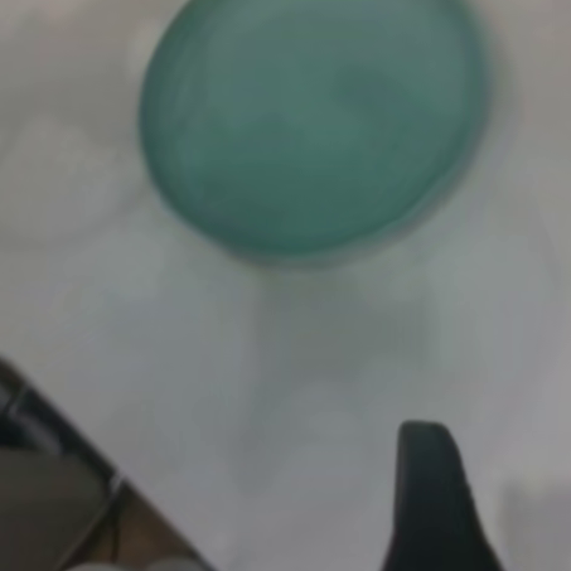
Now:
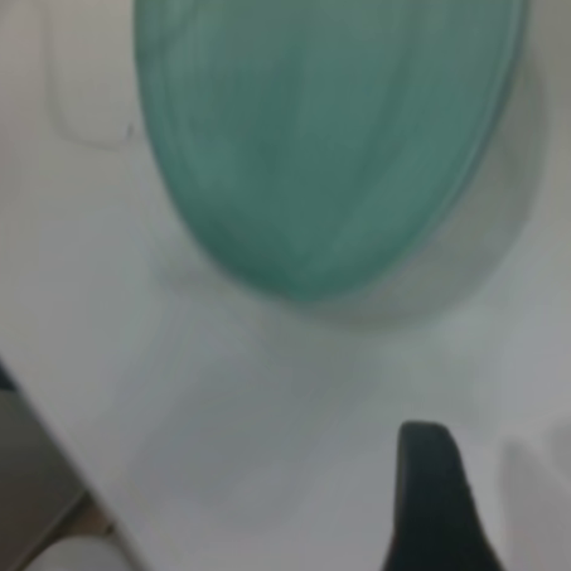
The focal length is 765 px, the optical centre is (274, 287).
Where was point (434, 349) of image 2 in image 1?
[399, 311]
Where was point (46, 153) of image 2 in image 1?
[46, 184]
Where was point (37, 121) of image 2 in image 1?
[36, 158]
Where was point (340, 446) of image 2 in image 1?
[327, 403]
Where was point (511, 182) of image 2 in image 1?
[449, 167]
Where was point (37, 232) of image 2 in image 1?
[43, 253]
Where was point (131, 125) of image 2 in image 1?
[121, 153]
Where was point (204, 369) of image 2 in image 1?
[203, 353]
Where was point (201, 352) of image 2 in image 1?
[198, 338]
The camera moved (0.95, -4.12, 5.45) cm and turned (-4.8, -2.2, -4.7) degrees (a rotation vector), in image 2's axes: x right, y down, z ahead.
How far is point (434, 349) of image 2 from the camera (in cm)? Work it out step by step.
Same point in image 1: (399, 311)
Lens distortion: small
With the camera's turn undone = (399, 311) rotated by (4.8, 2.2, 4.7) degrees = (430, 258)
Disparity in y = 258 − 349 = -91 px
Pixels from centre = 258 − 287 = -29 px
Depth = (focal length × move down − pixels from centre × move ahead) / disparity = (765 × (-4.12) − (-29) × 5.45) / (-91) = (-3151.8 − (-158.05)) / (-91) = -2993.75 / (-91) = 32.9 cm
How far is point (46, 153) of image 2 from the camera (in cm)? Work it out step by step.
Same point in image 1: (46, 184)
Lens distortion: small
With the camera's turn undone = (46, 184) rotated by (4.8, 2.2, 4.7) degrees = (86, 102)
Disparity in y = 102 − 153 = -51 px
Pixels from centre = 102 − 287 = -185 px
Depth = (focal length × move down − pixels from centre × move ahead) / disparity = (765 × (-4.12) − (-185) × 5.45) / (-51) = (-3151.8 − (-1008.25)) / (-51) = -2143.55 / (-51) = 42.0 cm
